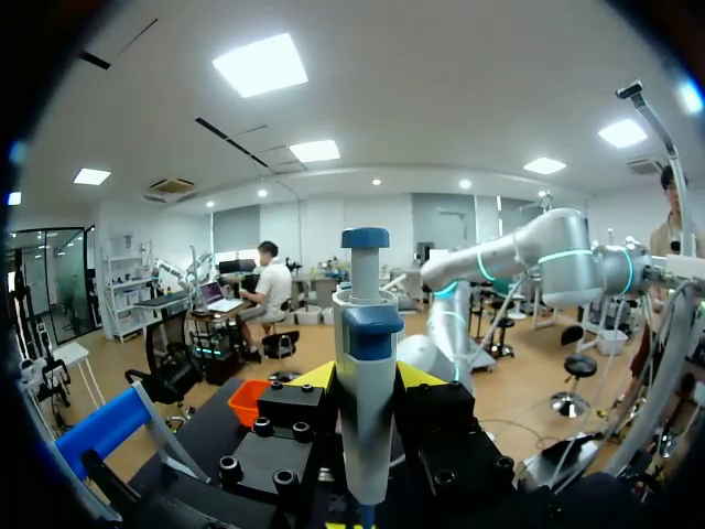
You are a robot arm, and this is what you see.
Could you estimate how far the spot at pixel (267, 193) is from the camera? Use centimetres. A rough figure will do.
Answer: 442 cm
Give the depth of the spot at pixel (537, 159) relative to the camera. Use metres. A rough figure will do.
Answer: 2.64 m
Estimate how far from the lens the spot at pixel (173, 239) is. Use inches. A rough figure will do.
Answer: 161 in
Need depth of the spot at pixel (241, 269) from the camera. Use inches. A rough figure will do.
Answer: 205 in
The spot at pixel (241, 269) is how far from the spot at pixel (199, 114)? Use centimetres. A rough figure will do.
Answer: 434 cm
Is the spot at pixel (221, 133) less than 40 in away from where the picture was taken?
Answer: no
